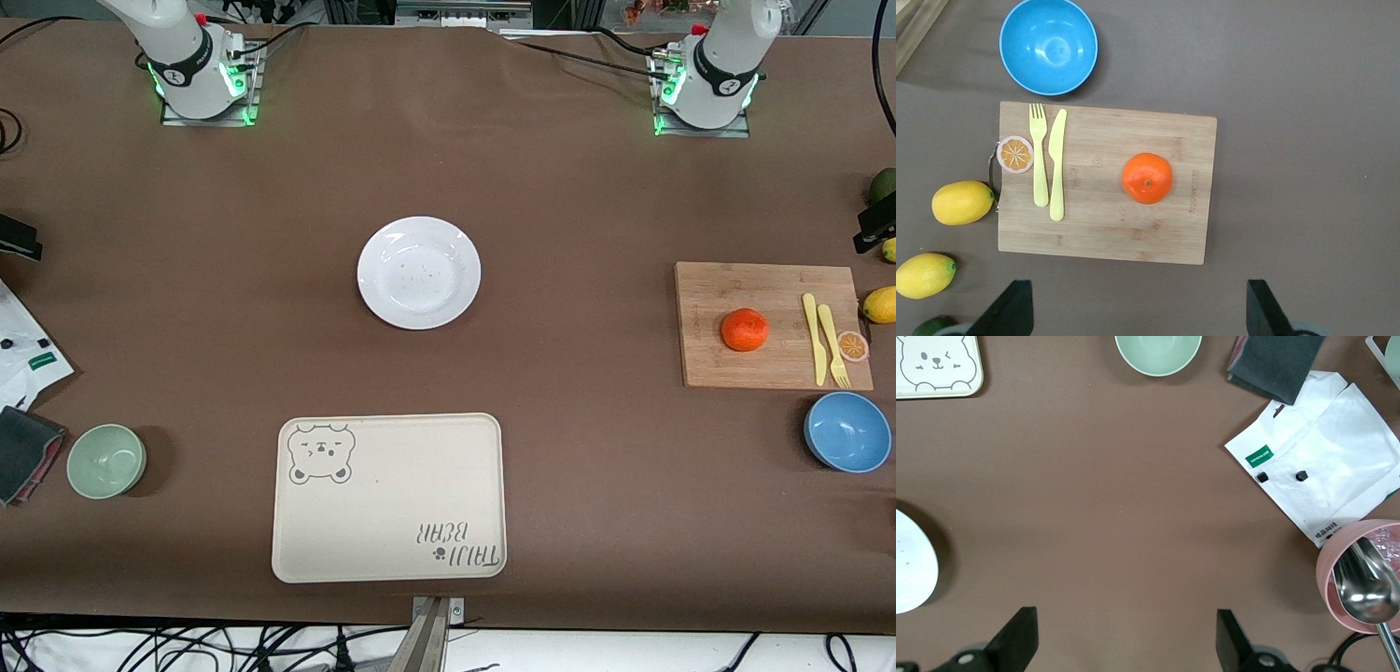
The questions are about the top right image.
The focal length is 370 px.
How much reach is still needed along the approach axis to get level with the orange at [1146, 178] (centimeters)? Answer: Roughly 34.3 cm.
